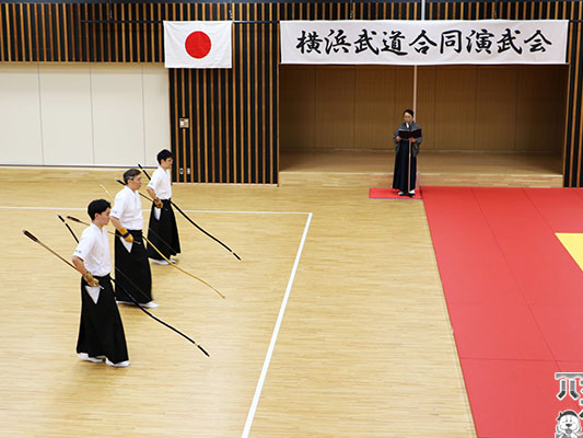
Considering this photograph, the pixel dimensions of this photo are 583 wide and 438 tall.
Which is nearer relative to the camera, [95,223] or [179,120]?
[95,223]

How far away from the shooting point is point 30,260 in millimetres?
9922

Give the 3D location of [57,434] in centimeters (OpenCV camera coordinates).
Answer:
(-178, 164, 558)

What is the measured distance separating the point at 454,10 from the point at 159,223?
7.59m

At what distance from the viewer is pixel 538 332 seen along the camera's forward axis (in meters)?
7.33

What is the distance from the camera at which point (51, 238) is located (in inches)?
427

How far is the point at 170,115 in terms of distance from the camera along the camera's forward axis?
579 inches

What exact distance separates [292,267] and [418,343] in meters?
2.74

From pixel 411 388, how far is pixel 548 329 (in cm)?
195

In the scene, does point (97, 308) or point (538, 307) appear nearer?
point (97, 308)

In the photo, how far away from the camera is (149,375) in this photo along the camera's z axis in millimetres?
6597

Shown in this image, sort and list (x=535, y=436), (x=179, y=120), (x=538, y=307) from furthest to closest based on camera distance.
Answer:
1. (x=179, y=120)
2. (x=538, y=307)
3. (x=535, y=436)

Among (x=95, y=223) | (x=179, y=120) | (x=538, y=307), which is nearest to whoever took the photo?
(x=95, y=223)

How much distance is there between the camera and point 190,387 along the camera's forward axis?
20.8 ft

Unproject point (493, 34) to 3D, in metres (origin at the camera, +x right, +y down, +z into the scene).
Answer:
(3.69, -3.36, 13.37)

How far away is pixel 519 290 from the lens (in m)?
8.53

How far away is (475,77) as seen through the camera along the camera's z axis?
17.2 metres

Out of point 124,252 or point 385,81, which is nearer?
point 124,252

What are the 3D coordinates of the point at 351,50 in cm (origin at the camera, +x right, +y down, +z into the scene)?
(113, -314, 1372)

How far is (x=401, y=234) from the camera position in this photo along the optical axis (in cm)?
1111

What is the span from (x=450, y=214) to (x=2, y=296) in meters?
7.08

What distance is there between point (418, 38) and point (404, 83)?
4.03 meters

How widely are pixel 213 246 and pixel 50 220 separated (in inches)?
124
